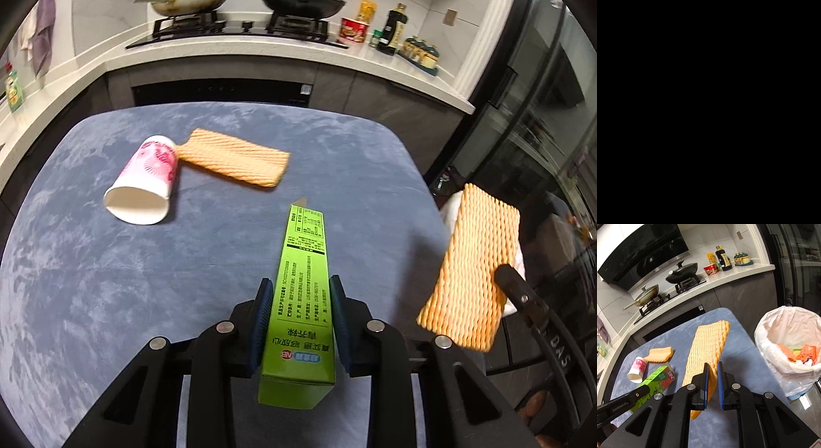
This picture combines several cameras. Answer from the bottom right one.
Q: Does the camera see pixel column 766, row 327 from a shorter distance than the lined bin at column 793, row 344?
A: Yes
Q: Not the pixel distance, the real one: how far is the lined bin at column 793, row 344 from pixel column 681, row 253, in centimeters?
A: Best guess: 122.9 cm.
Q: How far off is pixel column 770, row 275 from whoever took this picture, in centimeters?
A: Its depth is about 63.3 cm.
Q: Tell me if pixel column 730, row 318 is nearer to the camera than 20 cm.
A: No
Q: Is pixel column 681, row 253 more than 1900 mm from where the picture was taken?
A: No
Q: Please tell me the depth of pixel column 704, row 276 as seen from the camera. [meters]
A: Roughly 1.042 m.
